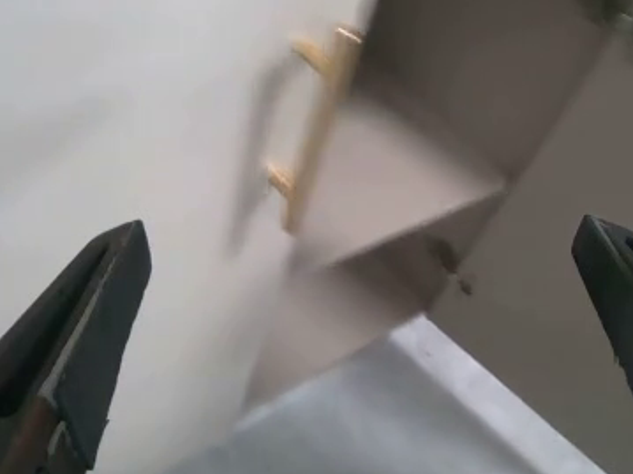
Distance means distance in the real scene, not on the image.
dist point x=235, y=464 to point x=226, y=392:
24.4 cm.
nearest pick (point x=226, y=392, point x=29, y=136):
Point x=29, y=136.
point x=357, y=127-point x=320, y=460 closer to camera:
Point x=357, y=127.
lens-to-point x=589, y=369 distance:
72.0 cm.
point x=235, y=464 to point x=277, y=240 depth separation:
35.7 cm.
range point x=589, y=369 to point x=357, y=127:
42.7 cm.
